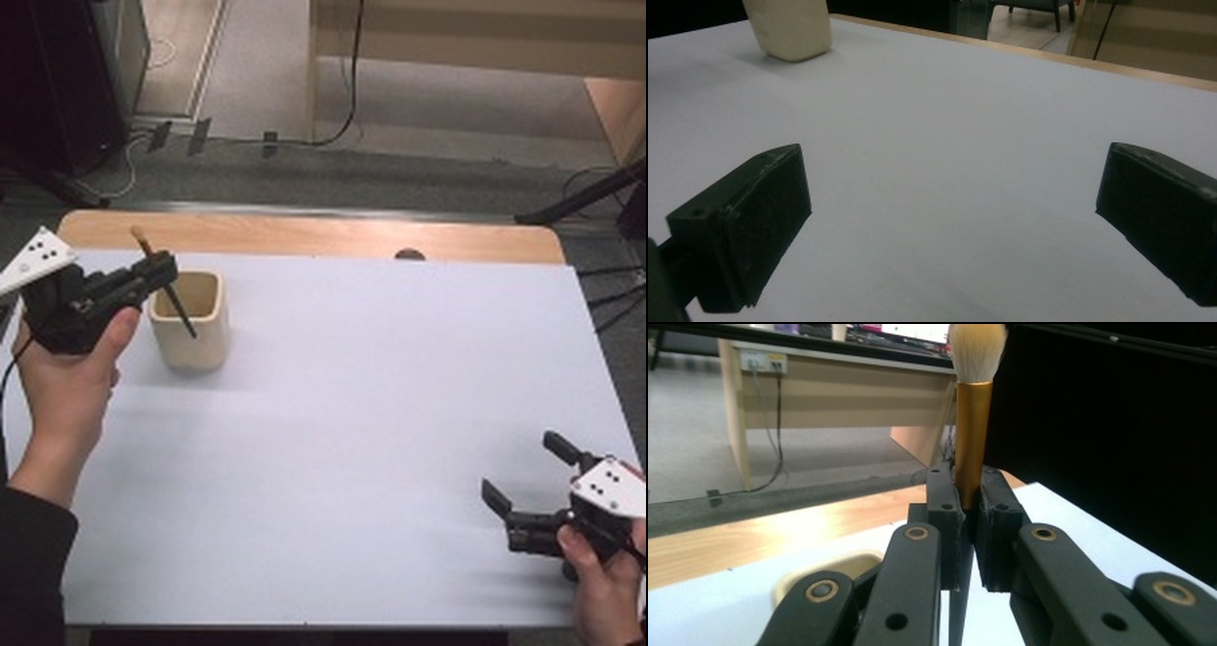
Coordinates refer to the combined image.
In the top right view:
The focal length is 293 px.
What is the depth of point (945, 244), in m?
0.163
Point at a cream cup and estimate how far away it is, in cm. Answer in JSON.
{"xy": [788, 26], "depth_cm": 35.6}
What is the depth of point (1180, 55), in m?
1.222
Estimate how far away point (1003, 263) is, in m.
0.152
